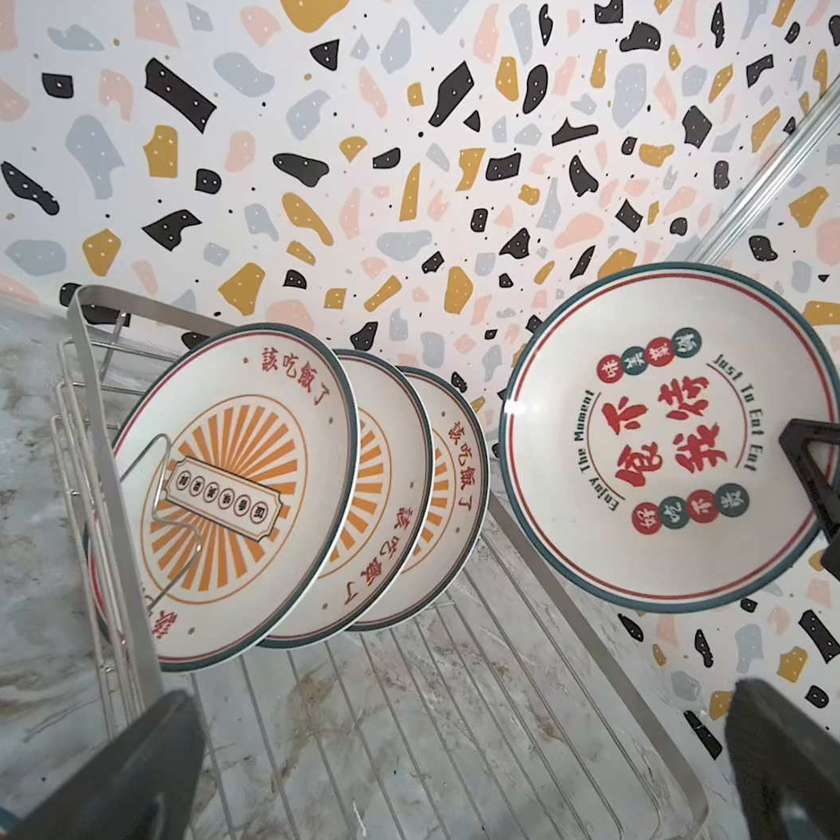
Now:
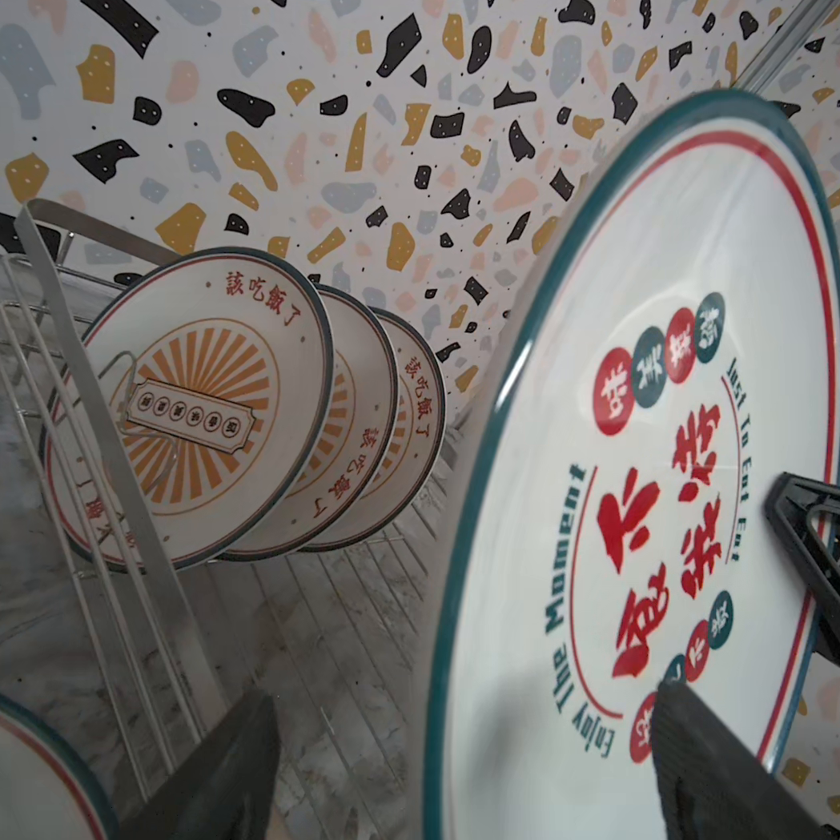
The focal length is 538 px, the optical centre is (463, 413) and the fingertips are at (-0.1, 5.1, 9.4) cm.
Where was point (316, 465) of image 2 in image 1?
[350, 545]
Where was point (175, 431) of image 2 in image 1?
[208, 513]
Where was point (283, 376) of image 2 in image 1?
[311, 457]
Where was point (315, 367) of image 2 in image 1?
[341, 448]
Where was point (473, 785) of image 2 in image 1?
out of view
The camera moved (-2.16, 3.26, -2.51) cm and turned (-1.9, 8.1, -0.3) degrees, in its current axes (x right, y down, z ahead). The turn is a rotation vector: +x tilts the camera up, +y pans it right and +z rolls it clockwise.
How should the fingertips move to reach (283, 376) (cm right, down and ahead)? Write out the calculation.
In image 1: (311, 457)
Lens distortion: small, but non-square pixels can throw off triangulation
Depth by eye ≈ 30.0 cm
Right of the camera ≈ -10.0 cm
Down from the camera ≈ -1.9 cm
Offset = (right, down, depth) - fingertips = (-10.0, -1.9, 30.0) - (-0.1, 5.1, 9.4) = (-9.9, -7.0, 20.6) cm
Would closing now pinch that exact spot? no
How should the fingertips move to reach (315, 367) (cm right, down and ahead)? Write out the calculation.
In image 1: (341, 448)
Lens distortion: small, but non-square pixels can throw off triangulation
Depth by eye ≈ 29.0 cm
Right of the camera = (x - centre x) · depth / focal length = (315 - 463) · 29.0 / 538 = -8.0 cm
Down from the camera = (y - centre y) · depth / focal length = (367 - 413) · 29.0 / 538 = -2.5 cm
Offset = (right, down, depth) - fingertips = (-8.0, -2.5, 29.0) - (-0.1, 5.1, 9.4) = (-7.9, -7.6, 19.6) cm
Would closing now pinch that exact spot? no
